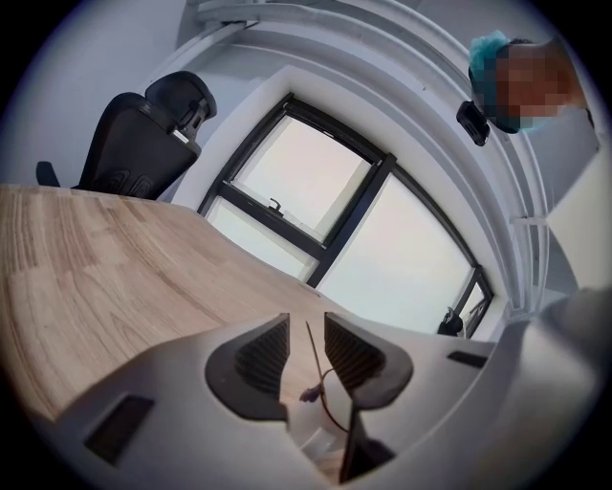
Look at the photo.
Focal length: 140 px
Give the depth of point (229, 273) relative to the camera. 13.1 inches
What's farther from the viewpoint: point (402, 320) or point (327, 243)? Point (402, 320)
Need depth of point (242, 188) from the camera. 34.7 inches
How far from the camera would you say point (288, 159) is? 34.8 inches
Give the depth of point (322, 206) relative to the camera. 36.7 inches
